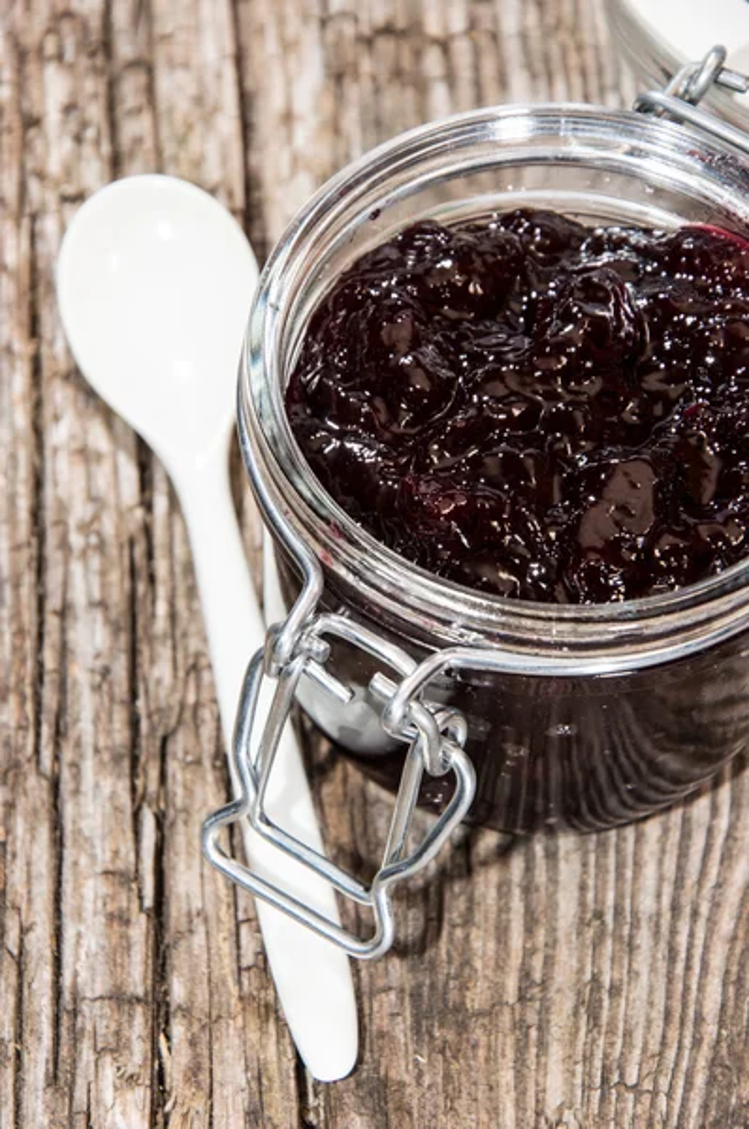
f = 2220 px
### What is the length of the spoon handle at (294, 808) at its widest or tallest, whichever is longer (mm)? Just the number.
88

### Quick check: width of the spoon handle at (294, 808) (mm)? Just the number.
11

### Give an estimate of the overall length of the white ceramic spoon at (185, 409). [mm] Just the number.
141

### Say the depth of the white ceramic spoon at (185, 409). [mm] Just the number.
341

